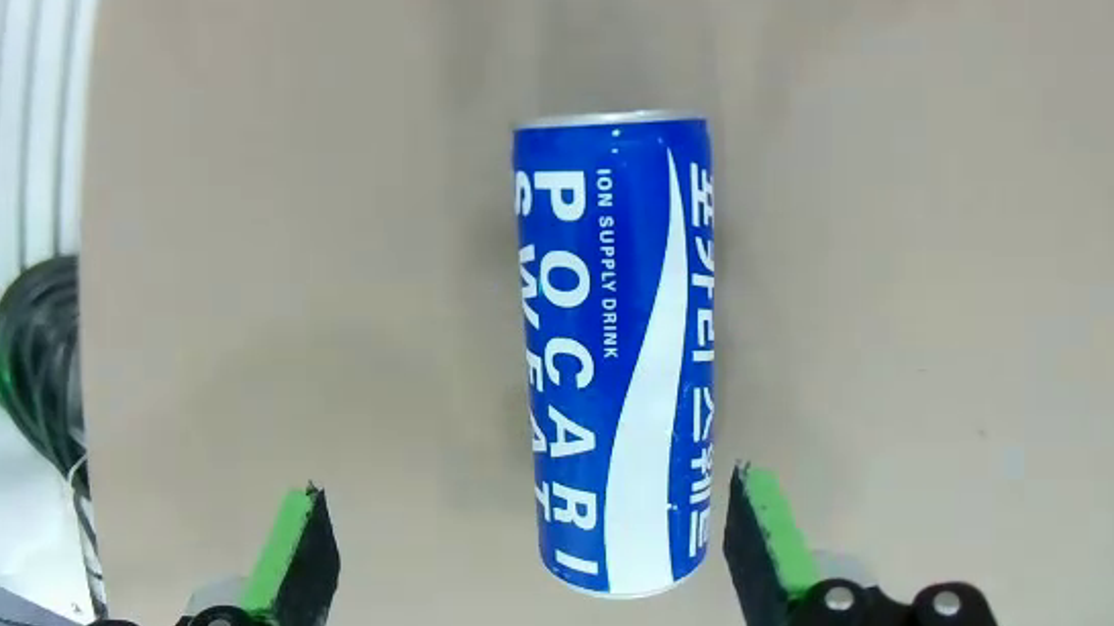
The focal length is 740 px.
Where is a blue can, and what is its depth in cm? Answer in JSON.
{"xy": [613, 188], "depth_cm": 17.0}
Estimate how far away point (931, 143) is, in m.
0.21
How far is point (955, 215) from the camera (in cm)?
21.3
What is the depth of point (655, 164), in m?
0.17
